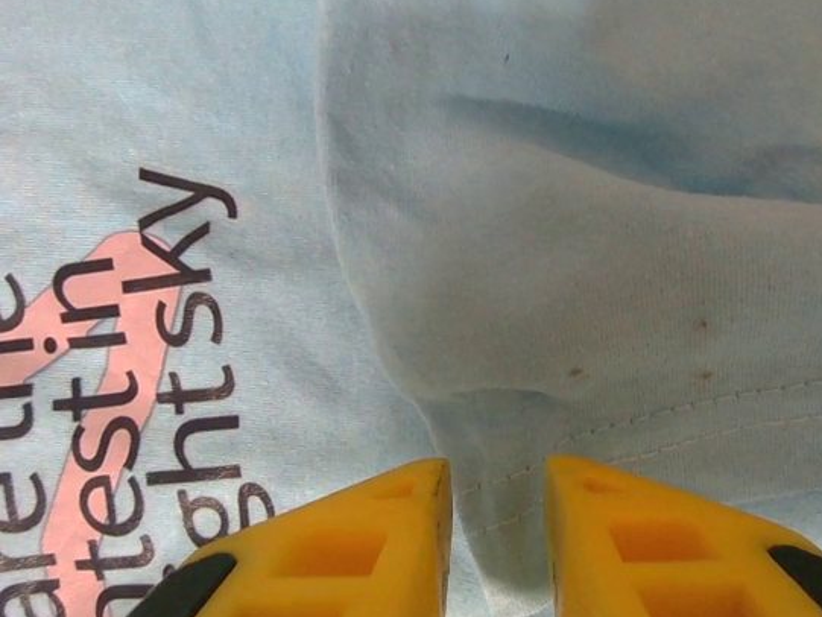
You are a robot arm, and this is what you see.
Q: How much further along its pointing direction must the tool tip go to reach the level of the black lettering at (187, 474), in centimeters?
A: 1.6 centimeters
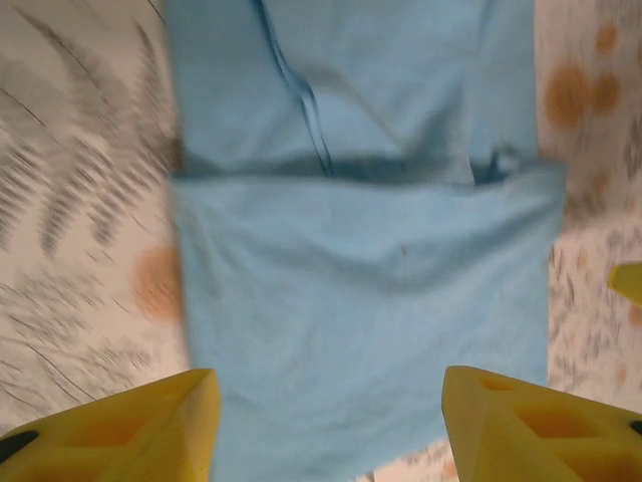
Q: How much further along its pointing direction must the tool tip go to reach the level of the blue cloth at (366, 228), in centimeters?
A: 14.4 centimeters
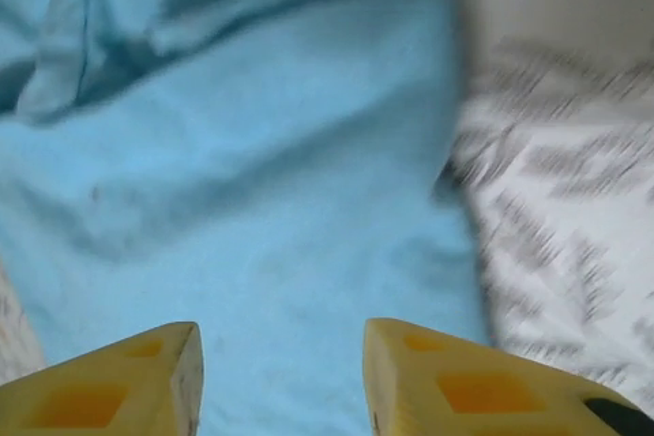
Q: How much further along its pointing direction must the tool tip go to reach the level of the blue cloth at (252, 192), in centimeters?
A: 6.5 centimeters
